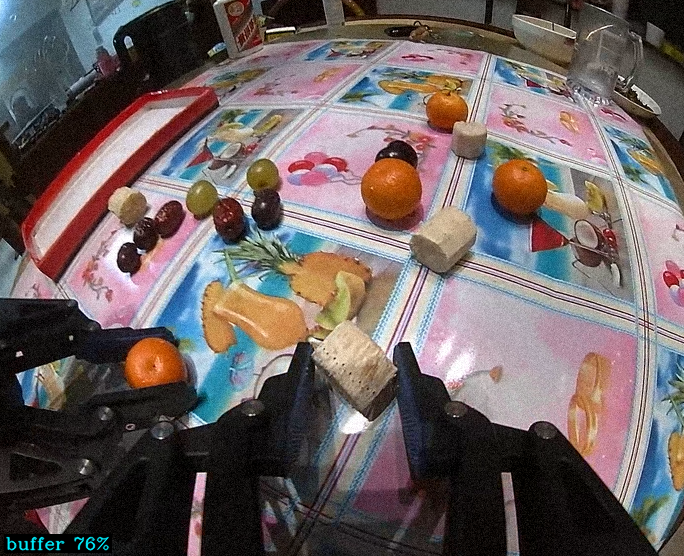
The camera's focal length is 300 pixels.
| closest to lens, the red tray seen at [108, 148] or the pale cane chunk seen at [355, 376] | the pale cane chunk |
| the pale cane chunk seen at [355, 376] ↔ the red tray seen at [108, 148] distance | 50.6 centimeters |
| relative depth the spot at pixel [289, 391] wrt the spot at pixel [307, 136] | -15.5 centimeters |
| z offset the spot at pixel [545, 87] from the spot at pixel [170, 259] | 8.4 centimeters |
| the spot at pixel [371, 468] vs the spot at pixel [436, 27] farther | the spot at pixel [436, 27] |
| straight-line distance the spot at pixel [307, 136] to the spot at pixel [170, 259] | 15.2 centimeters |
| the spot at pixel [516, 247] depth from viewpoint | 15.7 centimeters |
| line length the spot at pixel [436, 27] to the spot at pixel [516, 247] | 64.2 centimeters |
